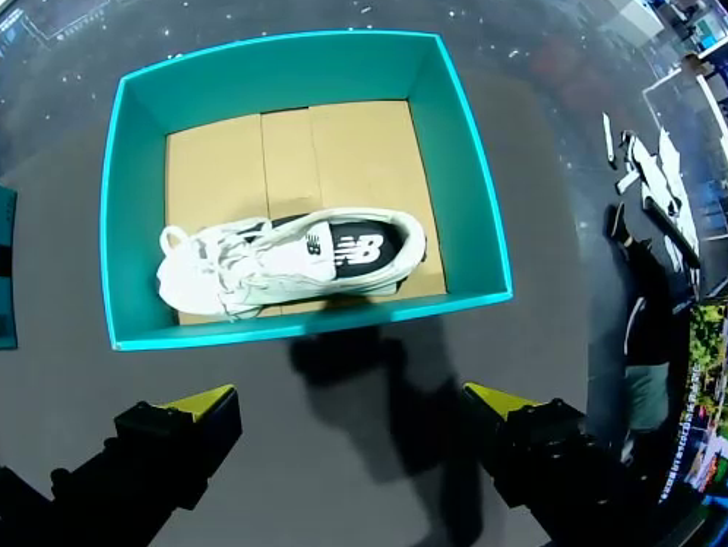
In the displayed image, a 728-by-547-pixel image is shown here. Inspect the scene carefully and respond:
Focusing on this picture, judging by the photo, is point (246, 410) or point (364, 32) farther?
point (246, 410)

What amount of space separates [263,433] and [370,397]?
0.148 m

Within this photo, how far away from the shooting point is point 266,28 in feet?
1.288

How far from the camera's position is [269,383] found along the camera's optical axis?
35.4 centimetres

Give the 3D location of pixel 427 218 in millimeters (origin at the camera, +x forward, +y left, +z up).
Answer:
(397, -83, 72)

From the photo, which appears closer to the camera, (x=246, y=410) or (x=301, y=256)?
(x=301, y=256)

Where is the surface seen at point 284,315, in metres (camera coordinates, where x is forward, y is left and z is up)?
(0.351, 0.093, -0.048)

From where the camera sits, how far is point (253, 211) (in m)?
0.364

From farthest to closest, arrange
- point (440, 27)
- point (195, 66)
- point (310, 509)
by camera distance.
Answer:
point (440, 27), point (310, 509), point (195, 66)

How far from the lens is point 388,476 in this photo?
36.5 centimetres

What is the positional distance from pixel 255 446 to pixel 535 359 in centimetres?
42.4

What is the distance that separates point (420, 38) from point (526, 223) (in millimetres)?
305

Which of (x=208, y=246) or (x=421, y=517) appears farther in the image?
(x=421, y=517)

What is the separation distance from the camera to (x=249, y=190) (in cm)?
36.4

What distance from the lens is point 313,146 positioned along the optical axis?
0.380 meters

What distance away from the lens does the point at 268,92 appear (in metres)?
0.334

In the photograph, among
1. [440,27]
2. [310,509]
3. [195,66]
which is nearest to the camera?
[195,66]

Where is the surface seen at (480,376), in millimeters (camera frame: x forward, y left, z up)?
(396, -164, -143)

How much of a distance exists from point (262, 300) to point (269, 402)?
0.491 ft

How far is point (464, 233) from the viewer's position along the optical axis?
32.7 cm

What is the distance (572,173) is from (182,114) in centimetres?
166.9

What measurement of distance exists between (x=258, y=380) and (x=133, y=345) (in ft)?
0.574

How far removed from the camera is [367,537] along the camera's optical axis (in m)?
0.350
